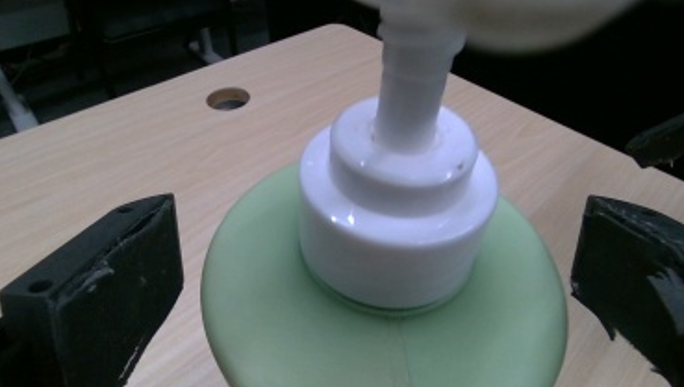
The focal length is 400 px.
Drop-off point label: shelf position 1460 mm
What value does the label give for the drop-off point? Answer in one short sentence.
The label gives a shelf position of 1460 mm.
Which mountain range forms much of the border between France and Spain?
The Pyrenees
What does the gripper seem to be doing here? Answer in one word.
Grasping
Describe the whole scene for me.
A light green bottle with a white pump top stands on a pale wooden table, seen close up from above. Dark, worn gripper fingers are on either side of it. The table has a round hole in its surface, and the background beyond it is dark.
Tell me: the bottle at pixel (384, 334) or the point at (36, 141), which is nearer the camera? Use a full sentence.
In this photo, of the bottle at pixel (384, 334) and the point at (36, 141), the one closer to the camera is the bottle at pixel (384, 334).
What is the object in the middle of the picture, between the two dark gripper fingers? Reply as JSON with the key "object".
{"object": "pump bottle"}
